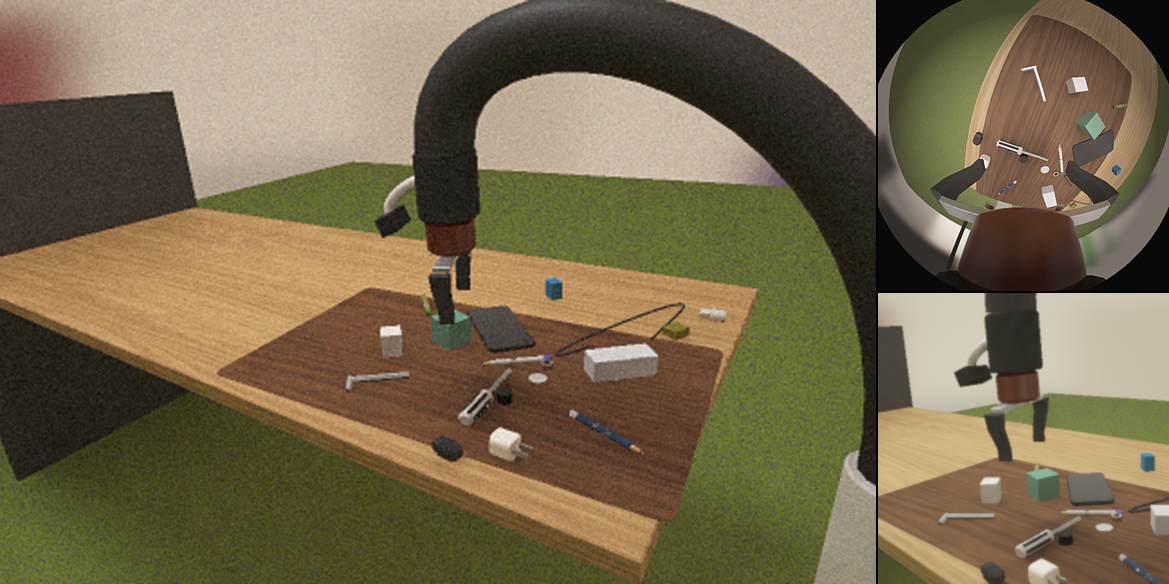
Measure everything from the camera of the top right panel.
Does the pen at [1061, 159] lie on the left-hand or right-hand side of the gripper? Answer: right
Could you tell me how far to the left or right the coin at [1044, 169] is from the fingers (centimetres)? Answer: 5.4 to the right
Is the charger at [986, 160] rightward of where the gripper currently is? (Y/N) Answer: N
Question for the scene: gripper goes 6 cm ahead in its facing direction — is the pen at [1061, 159] still beyond it? (Y/N) Answer: Y
alignment move for the plug at [977, 138] (centimetres)? Answer: 11.8 to the left, 0.0 up
How far sideways must you move the gripper to be aligned with the hex key at [1037, 80] (centimetres)? Answer: 2.4 to the right
how much to move the arm left or right and up or down so it lines up with the nut at [1055, 174]
Answer in centimetres. Answer: 8.8 to the right, 11.2 down
